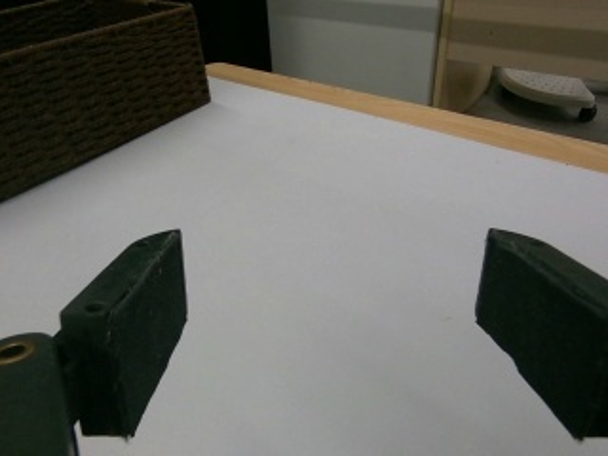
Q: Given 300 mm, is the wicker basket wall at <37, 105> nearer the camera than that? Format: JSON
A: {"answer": false}
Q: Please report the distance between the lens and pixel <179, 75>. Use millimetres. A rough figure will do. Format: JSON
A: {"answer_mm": 498}
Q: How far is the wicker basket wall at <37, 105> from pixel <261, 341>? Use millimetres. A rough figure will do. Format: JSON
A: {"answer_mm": 329}
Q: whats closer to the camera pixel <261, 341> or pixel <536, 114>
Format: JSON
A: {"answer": "pixel <261, 341>"}
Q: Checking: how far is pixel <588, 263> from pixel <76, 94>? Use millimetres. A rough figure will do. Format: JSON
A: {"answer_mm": 474}
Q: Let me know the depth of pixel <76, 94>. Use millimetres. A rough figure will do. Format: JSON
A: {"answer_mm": 416}
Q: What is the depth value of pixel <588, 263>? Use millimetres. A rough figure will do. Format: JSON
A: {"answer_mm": 282}
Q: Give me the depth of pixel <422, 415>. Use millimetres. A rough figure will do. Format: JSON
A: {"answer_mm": 212}
